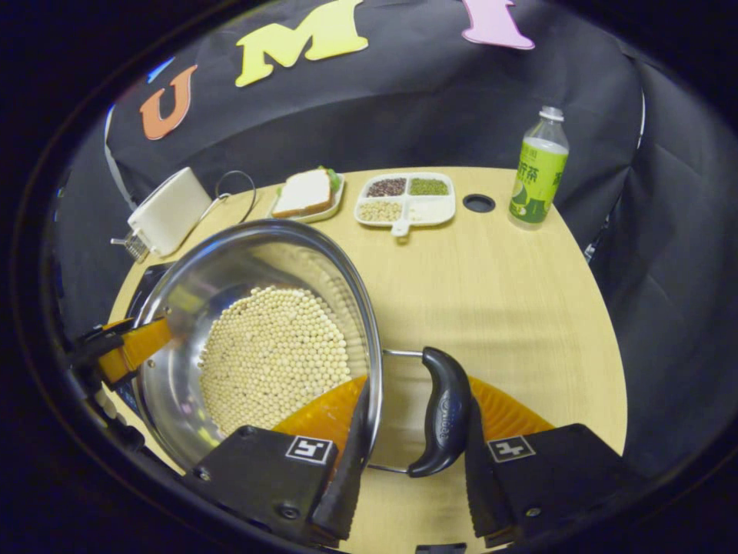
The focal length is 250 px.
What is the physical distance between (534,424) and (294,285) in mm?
237

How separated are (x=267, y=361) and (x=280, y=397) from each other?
0.137 feet

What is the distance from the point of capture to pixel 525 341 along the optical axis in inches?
8.40

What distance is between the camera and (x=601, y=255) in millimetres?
596

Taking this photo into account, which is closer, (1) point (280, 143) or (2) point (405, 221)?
(2) point (405, 221)

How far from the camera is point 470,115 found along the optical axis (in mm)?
439

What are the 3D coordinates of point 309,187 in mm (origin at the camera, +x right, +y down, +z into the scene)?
(-121, -195, 443)

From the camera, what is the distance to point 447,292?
27.6 cm

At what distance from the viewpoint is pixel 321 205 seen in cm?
40.7

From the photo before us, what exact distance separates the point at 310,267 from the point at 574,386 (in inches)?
11.58

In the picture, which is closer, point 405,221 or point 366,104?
point 405,221

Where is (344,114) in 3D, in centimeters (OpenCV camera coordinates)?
(-8.2, -45.6, 48.8)

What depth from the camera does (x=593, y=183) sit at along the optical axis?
44.3cm

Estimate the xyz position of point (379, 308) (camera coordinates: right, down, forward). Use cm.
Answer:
(1.2, 4.1, 28.5)

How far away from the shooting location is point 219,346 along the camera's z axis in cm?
23.3

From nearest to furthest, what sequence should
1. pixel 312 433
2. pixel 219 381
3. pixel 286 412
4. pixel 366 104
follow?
pixel 312 433
pixel 286 412
pixel 219 381
pixel 366 104

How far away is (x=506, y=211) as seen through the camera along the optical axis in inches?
13.59

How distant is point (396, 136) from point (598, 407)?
0.708m

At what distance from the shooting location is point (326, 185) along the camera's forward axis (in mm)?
439

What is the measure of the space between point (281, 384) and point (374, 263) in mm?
209

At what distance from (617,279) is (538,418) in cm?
85.2

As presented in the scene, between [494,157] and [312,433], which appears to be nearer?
[312,433]

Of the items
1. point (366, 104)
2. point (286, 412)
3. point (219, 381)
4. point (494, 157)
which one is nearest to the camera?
point (286, 412)
